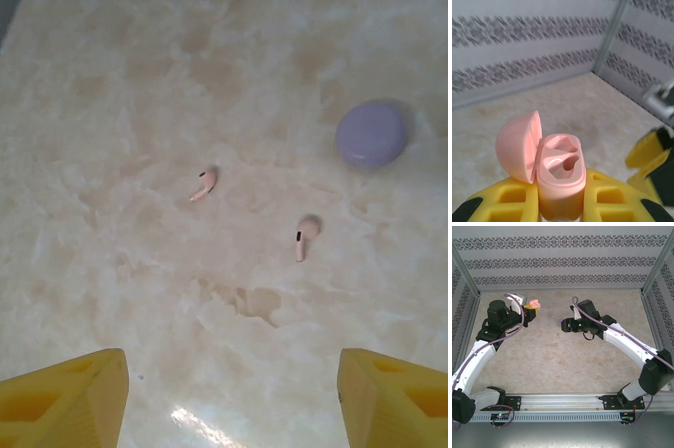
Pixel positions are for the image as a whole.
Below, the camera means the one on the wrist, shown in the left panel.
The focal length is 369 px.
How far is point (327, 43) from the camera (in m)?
0.318
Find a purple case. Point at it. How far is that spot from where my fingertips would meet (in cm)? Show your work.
Where the fingertips would meet: at (233, 366), depth ≈ 9.3 cm
Purple case: at (371, 134), depth ≈ 26.5 cm
Ahead = object depth - fingertip depth = 26.5 - 9.3 = 17.2 cm
Right of the fingertips ≈ 10.2 cm
Down from the fingertips ≈ -10.3 cm
Total distance = √(ahead² + right² + down²) = √(17.2² + 10.2² + (-10.3)²) = 22.5 cm
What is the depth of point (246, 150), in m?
0.329
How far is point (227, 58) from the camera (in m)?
0.360
